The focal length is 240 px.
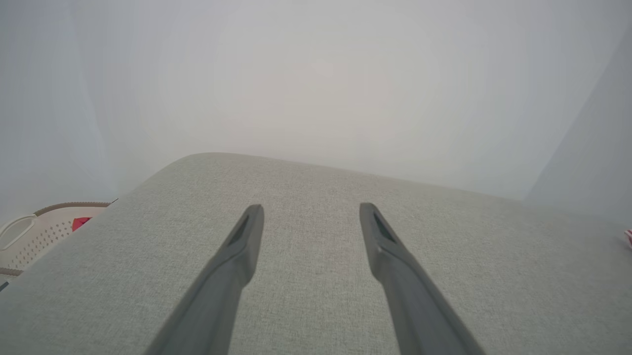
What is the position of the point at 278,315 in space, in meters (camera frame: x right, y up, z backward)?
(-0.034, -0.136, -0.221)

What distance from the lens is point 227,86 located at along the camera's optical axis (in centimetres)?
62.2

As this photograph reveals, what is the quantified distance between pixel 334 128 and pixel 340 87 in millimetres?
112

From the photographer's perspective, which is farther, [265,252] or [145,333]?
[265,252]

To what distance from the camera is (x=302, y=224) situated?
321mm

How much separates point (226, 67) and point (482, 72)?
63.3 centimetres

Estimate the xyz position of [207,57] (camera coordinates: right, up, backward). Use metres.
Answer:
(-0.266, 0.276, -0.589)

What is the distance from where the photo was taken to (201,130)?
688 millimetres

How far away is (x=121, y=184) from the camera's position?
79.6 centimetres

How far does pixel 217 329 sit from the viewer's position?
6.0cm

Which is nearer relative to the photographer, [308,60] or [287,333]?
[287,333]

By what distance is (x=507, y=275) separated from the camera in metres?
0.27

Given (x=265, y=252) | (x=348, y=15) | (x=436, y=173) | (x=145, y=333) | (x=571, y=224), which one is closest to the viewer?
(x=145, y=333)

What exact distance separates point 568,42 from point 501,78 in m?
0.16

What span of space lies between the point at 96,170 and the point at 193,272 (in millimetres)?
748

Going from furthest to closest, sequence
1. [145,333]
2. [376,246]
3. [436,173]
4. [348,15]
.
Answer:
[436,173] → [348,15] → [145,333] → [376,246]

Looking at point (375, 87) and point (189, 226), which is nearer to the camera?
point (189, 226)

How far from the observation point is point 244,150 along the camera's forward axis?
708 mm

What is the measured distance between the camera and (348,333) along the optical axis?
0.21m

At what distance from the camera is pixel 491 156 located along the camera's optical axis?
27.31 inches

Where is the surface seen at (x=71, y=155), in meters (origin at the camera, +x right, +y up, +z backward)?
(-0.676, 0.040, -0.639)

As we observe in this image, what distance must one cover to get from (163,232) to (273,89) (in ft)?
1.45

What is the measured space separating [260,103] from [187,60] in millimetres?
206
